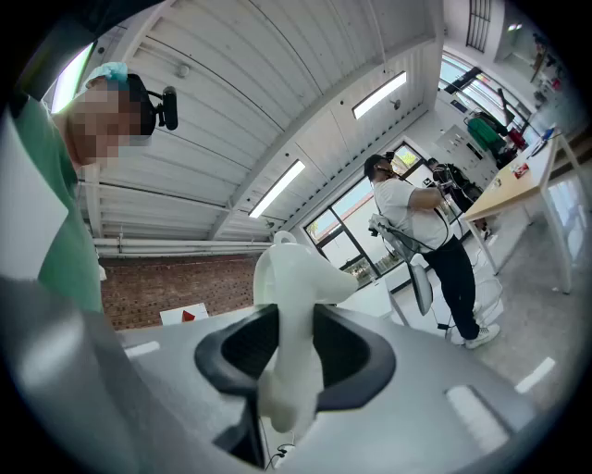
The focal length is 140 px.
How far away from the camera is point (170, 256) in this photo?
71.43 inches

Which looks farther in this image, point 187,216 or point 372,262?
point 372,262

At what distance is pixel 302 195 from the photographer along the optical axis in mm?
3182

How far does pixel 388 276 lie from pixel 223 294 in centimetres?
330.0

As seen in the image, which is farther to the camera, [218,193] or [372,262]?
[372,262]

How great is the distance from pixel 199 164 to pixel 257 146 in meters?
0.776

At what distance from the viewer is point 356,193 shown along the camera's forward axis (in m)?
3.199

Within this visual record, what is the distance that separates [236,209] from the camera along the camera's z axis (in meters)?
2.122

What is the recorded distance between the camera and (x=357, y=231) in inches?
125.42

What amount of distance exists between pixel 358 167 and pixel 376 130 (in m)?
0.877

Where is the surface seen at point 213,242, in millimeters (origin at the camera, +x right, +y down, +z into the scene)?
(-1513, 143, 2207)

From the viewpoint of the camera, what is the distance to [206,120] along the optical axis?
103.8 centimetres

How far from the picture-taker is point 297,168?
1.843 metres

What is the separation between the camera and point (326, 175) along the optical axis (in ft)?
9.648

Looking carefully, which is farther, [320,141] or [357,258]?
[357,258]

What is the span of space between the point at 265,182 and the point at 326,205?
1.794 metres

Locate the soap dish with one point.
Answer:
(291, 305)

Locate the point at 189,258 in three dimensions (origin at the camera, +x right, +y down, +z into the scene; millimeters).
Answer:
(-1966, 443, 2080)
